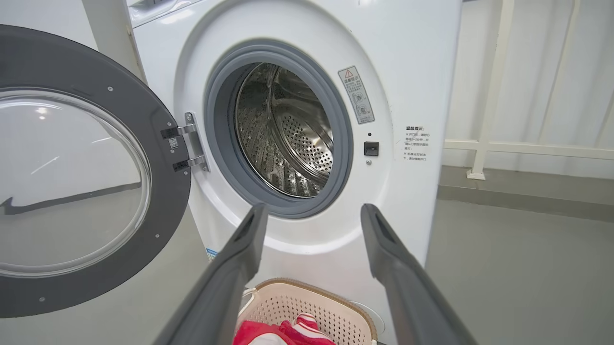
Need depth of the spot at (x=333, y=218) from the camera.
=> 0.464 metres
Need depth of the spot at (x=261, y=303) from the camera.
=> 0.575 metres
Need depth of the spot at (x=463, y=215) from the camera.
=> 0.976 metres
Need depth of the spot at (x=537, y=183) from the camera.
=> 1.006 metres
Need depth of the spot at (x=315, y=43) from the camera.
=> 0.341 metres
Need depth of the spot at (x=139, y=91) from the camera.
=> 0.445 metres
